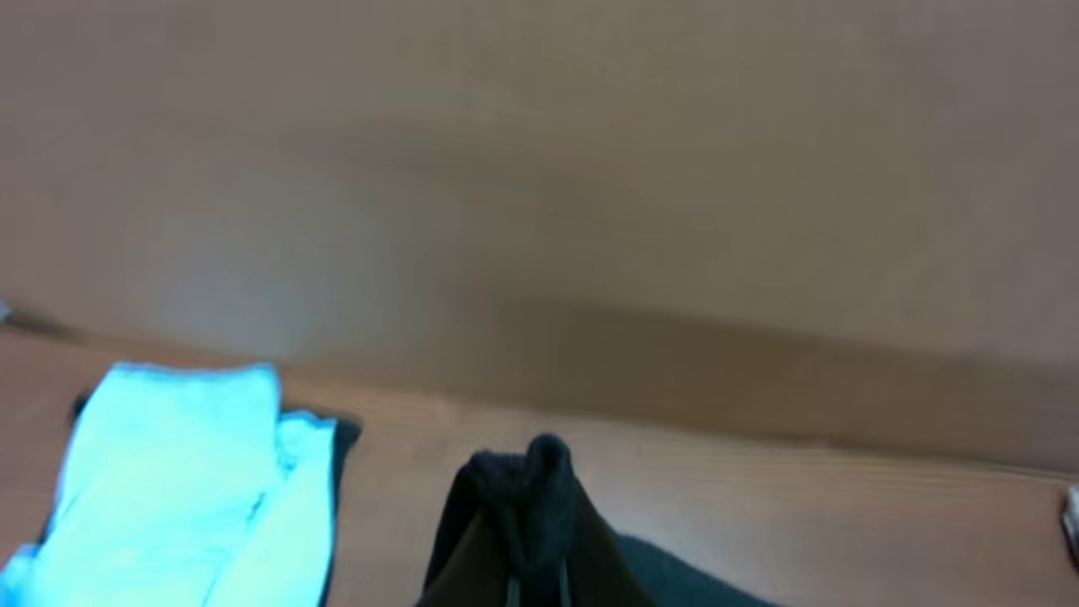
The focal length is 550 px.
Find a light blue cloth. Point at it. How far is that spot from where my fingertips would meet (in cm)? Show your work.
Where the fingertips would meet: pixel (536, 498), depth ≈ 9.5 cm
Light blue cloth: pixel (193, 521), depth ≈ 45.9 cm
Ahead = object depth − fingertip depth = 45.9 − 9.5 = 36.4 cm
Right of the fingertips ≈ -29.4 cm
Down from the fingertips ≈ 15.0 cm
Distance = √(ahead² + right² + down²) = √(36.4² + (-29.4)² + 15.0²) = 49.1 cm
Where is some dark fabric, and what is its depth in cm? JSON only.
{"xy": [523, 528], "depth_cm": 7.2}
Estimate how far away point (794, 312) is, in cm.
40.4
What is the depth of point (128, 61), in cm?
27.1
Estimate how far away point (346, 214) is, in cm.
35.4
